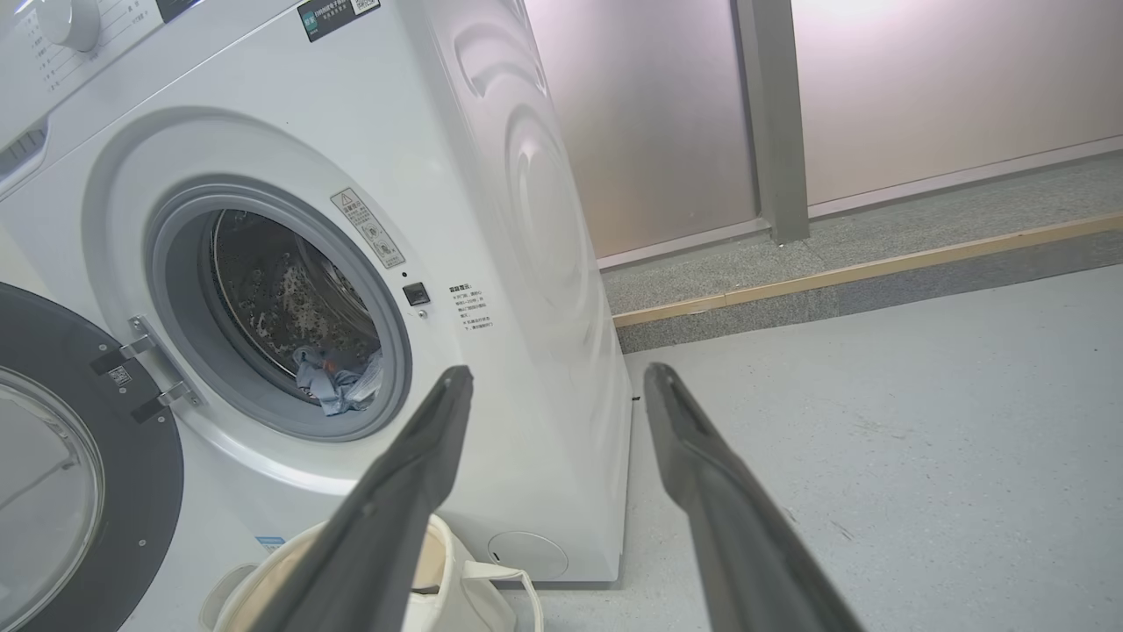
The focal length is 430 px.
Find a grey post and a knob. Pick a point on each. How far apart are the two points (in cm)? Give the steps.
Grey post: at (777, 86), depth ≈ 104.3 cm
Knob: at (83, 27), depth ≈ 39.1 cm
Gap in the image plane ≈ 104.3 cm
Depth gap = 104.3 - 39.1 = 65.2 cm
Distance = √(gap in the image plane² + depth gap²) = √(104.3² + 65.2²) = 123.0 cm
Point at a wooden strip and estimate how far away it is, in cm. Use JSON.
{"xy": [812, 282], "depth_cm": 98.8}
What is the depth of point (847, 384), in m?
0.806
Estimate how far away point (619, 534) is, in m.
0.623
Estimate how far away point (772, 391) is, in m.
0.852
